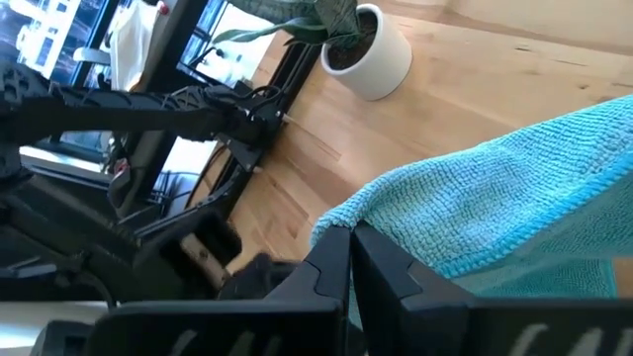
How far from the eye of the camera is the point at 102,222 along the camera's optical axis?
0.213 metres

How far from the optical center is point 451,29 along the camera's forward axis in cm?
38.9

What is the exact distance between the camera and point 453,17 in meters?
0.391

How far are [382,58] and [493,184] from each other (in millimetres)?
301

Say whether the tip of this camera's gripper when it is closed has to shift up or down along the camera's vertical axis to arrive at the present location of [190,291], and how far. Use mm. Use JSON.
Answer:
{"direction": "down", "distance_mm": 54}

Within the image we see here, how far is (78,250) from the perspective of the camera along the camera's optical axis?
0.201m

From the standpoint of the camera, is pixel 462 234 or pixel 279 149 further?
pixel 279 149

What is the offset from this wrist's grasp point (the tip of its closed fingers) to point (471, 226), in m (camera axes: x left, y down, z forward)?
(-0.046, -0.001, 0.011)

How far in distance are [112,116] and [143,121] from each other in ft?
0.157

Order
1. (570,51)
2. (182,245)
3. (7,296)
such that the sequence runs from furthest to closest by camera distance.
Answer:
(7,296) > (570,51) > (182,245)

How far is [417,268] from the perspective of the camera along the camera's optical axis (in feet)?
0.231

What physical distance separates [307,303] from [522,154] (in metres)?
0.134

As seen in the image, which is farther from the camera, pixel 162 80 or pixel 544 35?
pixel 162 80

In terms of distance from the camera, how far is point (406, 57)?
0.412m

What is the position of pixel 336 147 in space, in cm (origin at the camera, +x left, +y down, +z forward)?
(-2.5, -4.6, 47.0)

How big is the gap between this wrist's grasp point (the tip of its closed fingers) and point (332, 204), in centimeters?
33.6

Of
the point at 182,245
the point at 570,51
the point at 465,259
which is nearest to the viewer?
the point at 465,259

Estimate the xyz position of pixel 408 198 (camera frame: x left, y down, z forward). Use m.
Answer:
(-0.033, 0.007, 0.119)

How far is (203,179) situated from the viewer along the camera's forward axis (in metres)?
0.719

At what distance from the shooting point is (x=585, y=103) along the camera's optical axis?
27.6cm

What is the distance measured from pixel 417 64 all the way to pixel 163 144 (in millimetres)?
739

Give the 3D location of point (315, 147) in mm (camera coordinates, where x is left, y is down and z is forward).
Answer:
(7, -49, 504)

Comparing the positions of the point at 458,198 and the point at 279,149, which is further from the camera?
the point at 279,149

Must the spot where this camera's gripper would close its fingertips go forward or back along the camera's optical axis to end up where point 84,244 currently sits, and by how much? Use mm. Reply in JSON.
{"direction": "forward", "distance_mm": 92}

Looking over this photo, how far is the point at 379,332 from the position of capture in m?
0.073

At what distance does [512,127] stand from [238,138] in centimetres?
42.6

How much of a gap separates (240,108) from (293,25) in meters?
0.228
